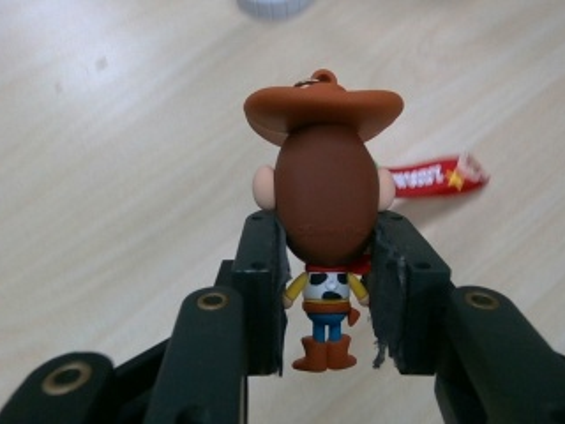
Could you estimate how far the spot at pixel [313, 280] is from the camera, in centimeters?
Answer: 9.5 centimeters
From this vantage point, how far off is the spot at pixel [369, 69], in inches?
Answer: 9.6 inches
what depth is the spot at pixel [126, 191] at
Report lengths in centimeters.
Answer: 22.7 centimeters
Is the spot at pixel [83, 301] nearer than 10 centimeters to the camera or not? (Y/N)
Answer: N
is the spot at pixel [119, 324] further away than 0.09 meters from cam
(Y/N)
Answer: Y
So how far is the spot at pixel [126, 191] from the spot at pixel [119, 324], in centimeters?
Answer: 7.6 centimeters
